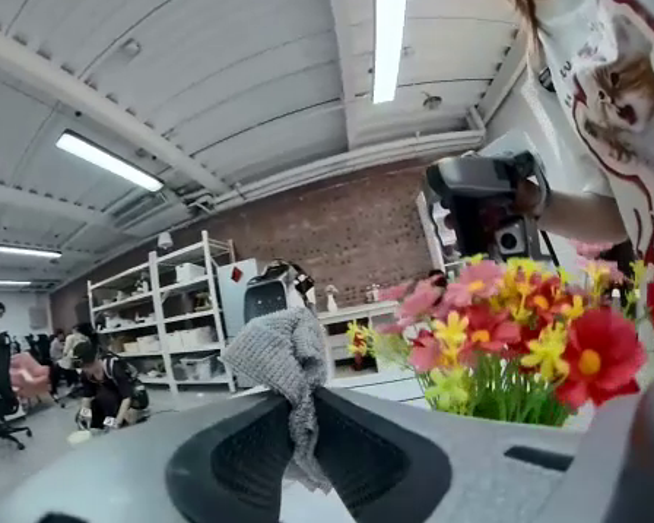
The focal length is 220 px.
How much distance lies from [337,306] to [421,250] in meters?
1.336

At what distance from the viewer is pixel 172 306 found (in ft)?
9.933

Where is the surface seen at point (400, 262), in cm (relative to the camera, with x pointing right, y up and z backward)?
(97.8, -0.3, -289.2)

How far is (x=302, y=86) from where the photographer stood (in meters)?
1.880

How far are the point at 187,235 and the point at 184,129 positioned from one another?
6.246 ft

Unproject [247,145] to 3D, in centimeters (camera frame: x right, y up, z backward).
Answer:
(-95.7, 147.3, -248.9)

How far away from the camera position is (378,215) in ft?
9.741

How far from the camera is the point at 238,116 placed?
2008 mm

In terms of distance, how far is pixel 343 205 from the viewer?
119.22 inches

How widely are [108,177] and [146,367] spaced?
3058 millimetres

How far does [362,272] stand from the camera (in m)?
2.926

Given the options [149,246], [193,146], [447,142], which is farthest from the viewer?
[149,246]

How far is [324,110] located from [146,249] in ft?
12.450

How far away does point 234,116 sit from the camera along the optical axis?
6.538 feet

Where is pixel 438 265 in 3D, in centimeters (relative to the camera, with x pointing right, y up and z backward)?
(138.8, -3.1, -263.6)

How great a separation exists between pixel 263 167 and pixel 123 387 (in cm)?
327.4

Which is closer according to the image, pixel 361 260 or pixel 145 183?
pixel 145 183

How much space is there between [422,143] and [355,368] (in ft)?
10.072

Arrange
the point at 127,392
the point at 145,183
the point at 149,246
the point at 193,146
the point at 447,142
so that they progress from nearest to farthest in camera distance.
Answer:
the point at 127,392
the point at 145,183
the point at 193,146
the point at 447,142
the point at 149,246

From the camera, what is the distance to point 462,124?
2.835m

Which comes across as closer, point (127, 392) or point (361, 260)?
point (127, 392)

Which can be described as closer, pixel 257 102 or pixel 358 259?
pixel 257 102

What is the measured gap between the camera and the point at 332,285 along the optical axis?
2.921 metres
